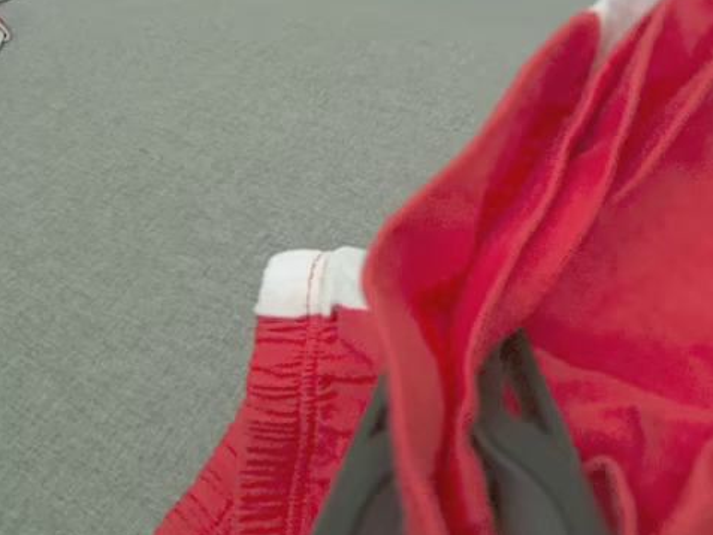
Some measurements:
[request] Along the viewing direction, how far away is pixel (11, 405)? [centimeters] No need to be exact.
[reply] 25 cm
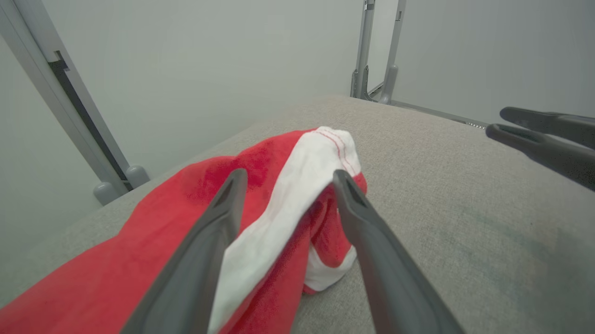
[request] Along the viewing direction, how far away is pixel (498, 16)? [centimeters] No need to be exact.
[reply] 66 cm
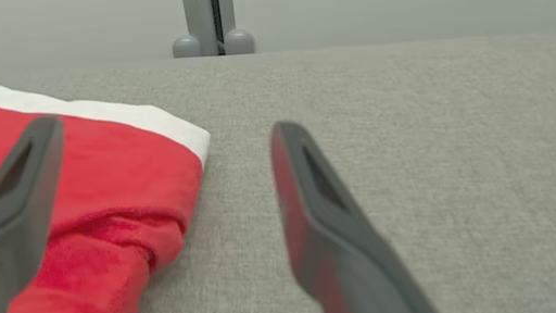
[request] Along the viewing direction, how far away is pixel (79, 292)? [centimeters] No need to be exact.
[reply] 18 cm
